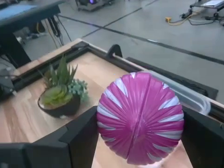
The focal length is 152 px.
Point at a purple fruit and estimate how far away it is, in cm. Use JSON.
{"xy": [140, 116], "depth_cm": 8.2}
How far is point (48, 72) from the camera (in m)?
0.375
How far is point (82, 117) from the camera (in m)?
0.084
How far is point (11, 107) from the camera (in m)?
0.471
